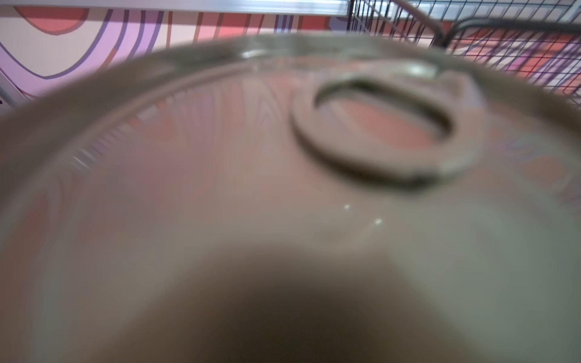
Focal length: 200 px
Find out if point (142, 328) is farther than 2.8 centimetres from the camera Yes
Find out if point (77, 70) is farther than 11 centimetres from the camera Yes
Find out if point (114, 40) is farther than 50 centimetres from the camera No
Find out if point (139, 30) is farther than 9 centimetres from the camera Yes
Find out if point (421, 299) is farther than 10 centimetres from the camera No
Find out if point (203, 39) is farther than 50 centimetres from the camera No
